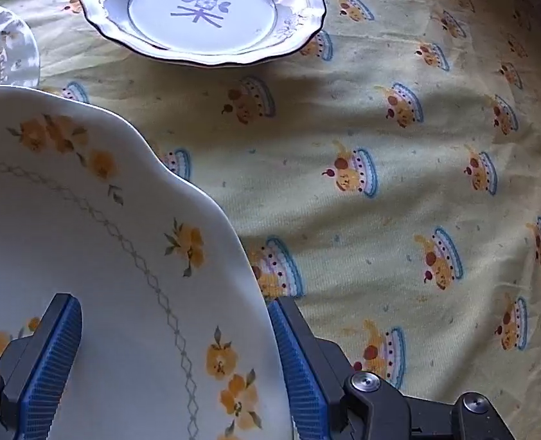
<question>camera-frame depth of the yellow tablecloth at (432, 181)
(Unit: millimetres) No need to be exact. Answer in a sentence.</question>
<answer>The camera is separated from the yellow tablecloth at (432, 181) by 256 mm.</answer>
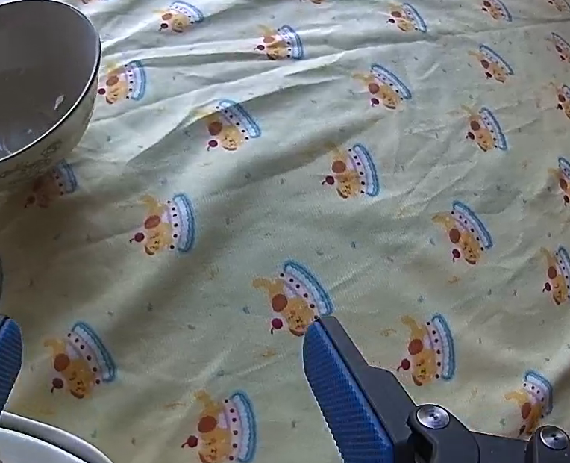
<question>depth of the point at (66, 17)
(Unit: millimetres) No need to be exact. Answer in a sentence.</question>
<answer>The camera is separated from the point at (66, 17) by 223 mm.</answer>
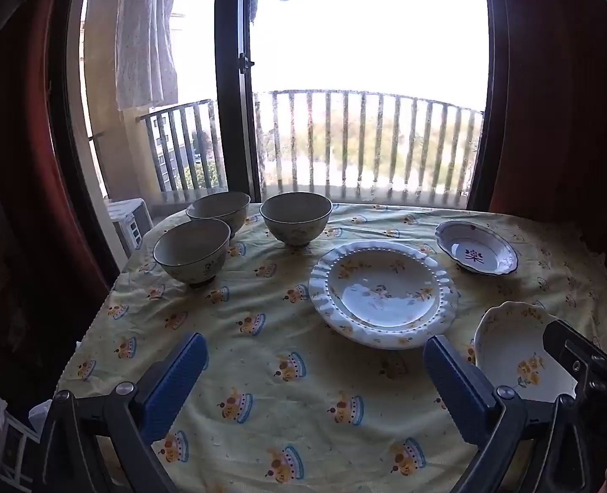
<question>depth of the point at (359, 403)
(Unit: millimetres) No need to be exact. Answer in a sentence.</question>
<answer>The camera is separated from the point at (359, 403) by 228 mm.</answer>
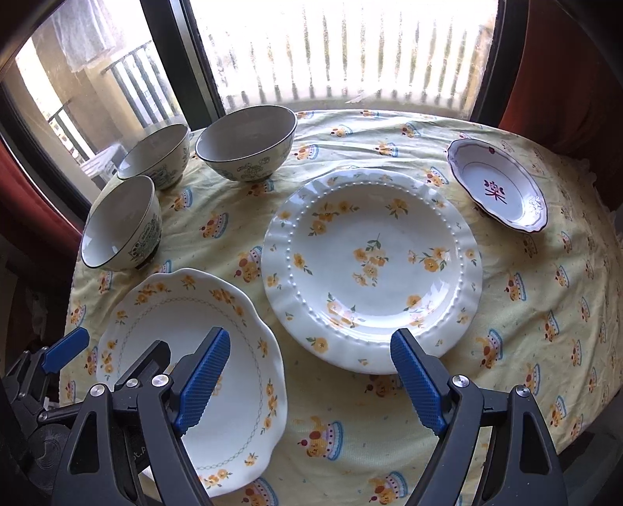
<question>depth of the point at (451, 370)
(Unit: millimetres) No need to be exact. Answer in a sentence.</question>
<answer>The camera is separated from the point at (451, 370) by 172 mm.</answer>
